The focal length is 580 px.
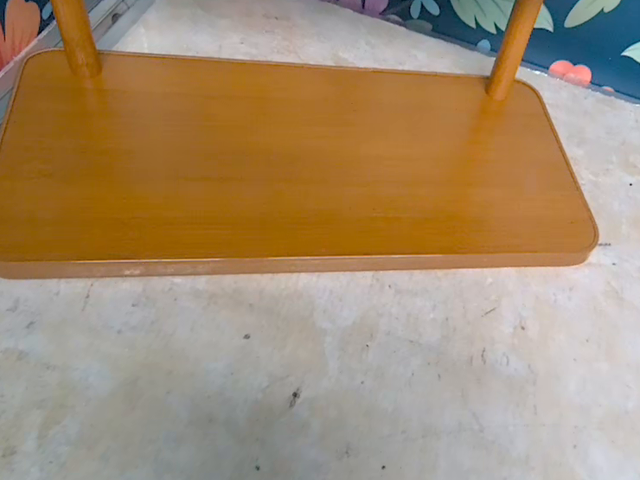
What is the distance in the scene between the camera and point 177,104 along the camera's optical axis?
0.332m

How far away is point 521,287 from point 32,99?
0.264m

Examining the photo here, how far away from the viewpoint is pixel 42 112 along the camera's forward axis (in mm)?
321

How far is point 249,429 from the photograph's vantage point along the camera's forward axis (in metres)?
0.236

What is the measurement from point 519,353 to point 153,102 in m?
0.226

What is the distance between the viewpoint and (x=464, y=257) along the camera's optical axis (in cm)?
28.4

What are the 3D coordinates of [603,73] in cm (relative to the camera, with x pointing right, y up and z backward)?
(21.5, 11.8, -41.5)

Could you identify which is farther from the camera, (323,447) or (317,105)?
(317,105)

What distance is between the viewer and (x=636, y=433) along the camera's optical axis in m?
0.240

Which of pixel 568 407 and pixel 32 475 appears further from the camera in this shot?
pixel 568 407

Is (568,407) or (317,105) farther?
(317,105)

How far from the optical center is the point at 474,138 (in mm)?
336

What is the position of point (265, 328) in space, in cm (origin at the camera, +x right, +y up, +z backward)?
(-2.2, -3.8, -26.4)

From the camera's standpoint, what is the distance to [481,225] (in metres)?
0.295

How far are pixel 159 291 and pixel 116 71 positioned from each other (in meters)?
0.136

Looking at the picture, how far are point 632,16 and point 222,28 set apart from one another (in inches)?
10.90

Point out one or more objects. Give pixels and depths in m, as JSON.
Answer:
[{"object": "shelf", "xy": [284, 158], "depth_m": 0.312}]

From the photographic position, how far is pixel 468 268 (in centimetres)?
29.1
